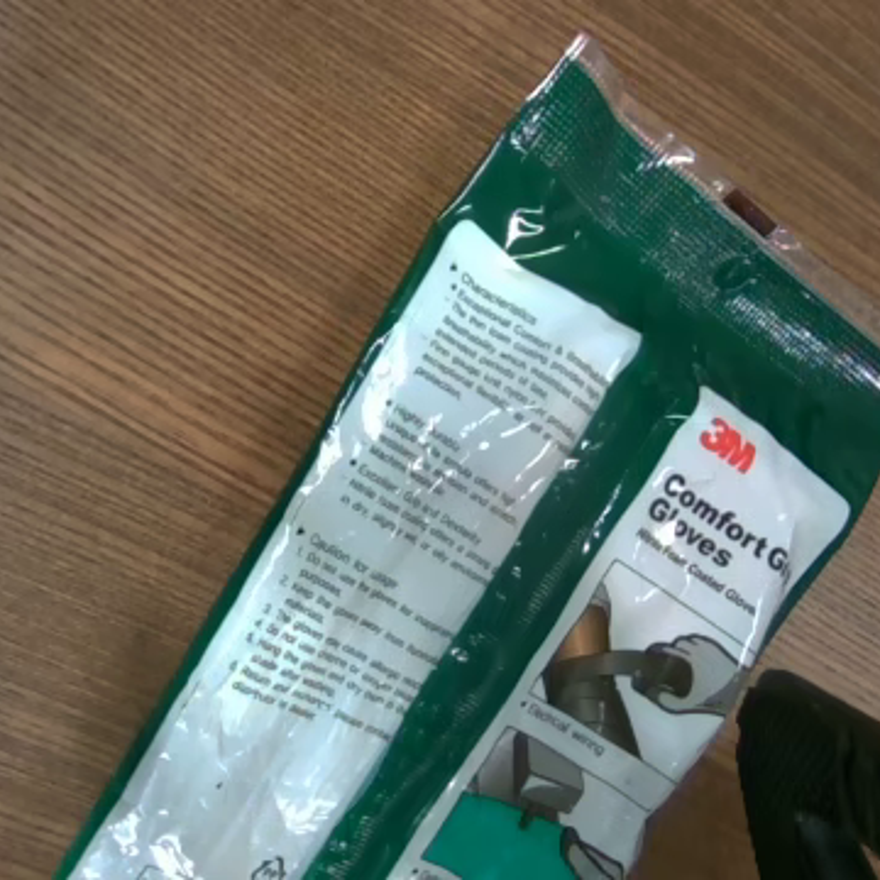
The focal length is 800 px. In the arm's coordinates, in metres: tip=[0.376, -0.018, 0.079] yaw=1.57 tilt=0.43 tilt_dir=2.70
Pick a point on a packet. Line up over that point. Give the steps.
Packet: pixel (556, 526)
Where the gripper would land: (252, 573)
Error right in the picture ≈ 0.071 m
Error up in the picture ≈ 0.009 m
Picture right, in the arm's axes = (cos(yaw), sin(yaw)) = (cos(1.57), sin(1.57)) = (0.001, 1.000)
Picture up, in the arm's axes = (-sin(yaw), cos(yaw)) = (-1.000, 0.001)
Move = error right × picture right + error up × picture up = 0.071 × (0.001, 1.000) + 0.009 × (-1.000, 0.001) = (-0.009, 0.071) m
Goal = tip + move = (0.376, -0.018) + (-0.009, 0.071) = (0.367, 0.053) m
Distance to move = √((-0.009)² + 0.071²) = 0.072 m
Lined up before the move (within 0.02 m)? 0.072 ≥ 0.02, so no
